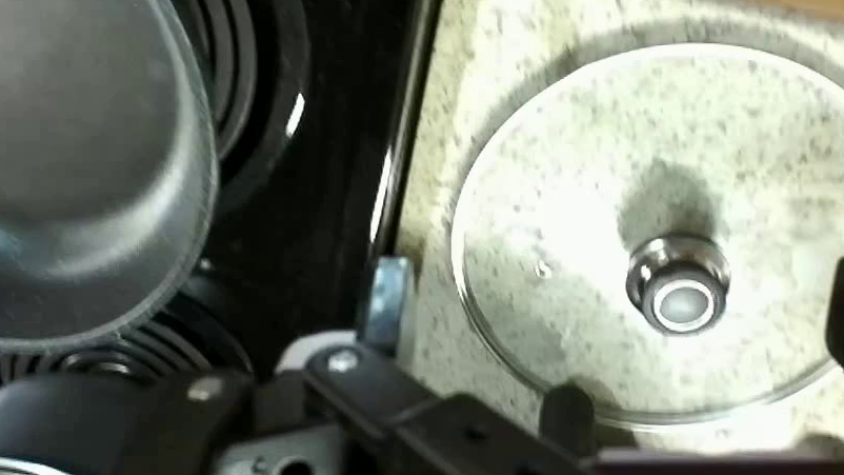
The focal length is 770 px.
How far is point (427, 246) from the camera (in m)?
0.48
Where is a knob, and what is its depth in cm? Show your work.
Position in the image: (676, 268)
Edges: (627, 277), (726, 291)
Size in pixels = √((726 - 627)² + (291 - 277)²) = 100 px
Actual size ≈ 5.4 cm
Depth = focal length × actual size / size in pixels = 770 × 5.4 / 100 = 41.6 cm
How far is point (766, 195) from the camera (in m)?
0.44
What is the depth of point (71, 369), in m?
0.47
